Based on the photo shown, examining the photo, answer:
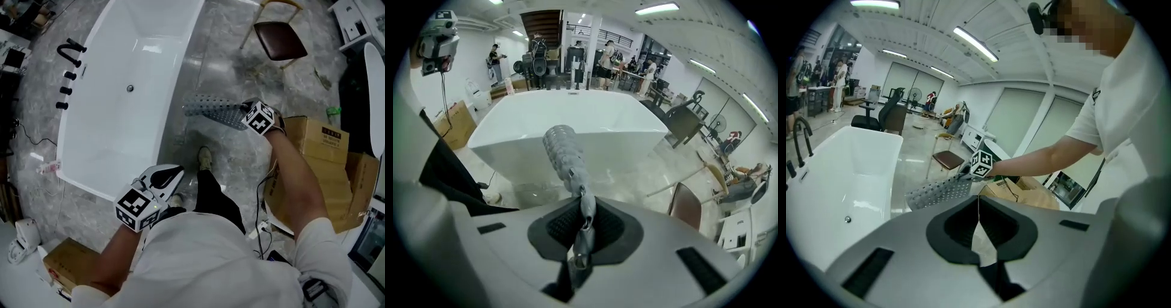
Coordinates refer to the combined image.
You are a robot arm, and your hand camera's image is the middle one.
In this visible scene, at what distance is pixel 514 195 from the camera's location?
26.13 inches

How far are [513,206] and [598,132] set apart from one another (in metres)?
0.932

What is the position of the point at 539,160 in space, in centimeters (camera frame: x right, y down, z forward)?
(-28.9, 4.7, 52.1)

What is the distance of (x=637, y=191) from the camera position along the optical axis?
84.6 cm

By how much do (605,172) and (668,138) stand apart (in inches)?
70.35

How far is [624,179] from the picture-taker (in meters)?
0.919

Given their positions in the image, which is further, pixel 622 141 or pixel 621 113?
pixel 621 113

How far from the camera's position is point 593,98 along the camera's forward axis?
0.908 m

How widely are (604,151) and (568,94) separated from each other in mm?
699

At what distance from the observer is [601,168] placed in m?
0.803

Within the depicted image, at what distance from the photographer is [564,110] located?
903 mm

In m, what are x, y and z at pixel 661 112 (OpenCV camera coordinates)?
(1.252, -0.698, 1.217)

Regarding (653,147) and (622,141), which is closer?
(622,141)

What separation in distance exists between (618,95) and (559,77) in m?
2.699

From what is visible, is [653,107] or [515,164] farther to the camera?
[653,107]

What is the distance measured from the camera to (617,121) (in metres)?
1.137

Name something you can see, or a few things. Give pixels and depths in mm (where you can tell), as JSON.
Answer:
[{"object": "bathtub", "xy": [633, 133], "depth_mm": 509}, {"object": "grey bath mat", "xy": [564, 151]}]

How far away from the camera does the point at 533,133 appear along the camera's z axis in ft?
1.247
